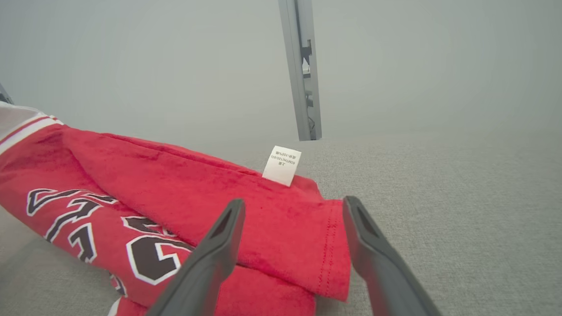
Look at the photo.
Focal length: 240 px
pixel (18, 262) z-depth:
0.253 meters
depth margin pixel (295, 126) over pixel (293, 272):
0.575 meters
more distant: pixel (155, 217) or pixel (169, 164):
pixel (169, 164)
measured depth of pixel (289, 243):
0.169 meters
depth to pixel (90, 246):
0.150 meters
